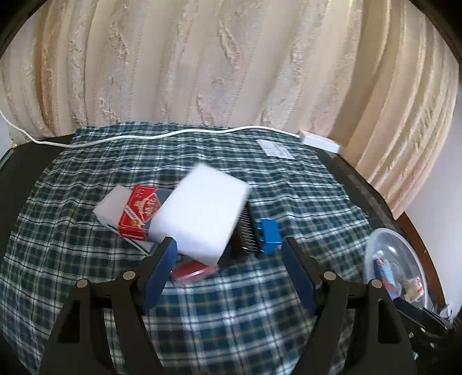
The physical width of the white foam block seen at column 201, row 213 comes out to 5.9 centimeters.
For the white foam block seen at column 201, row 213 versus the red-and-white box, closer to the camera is the white foam block.
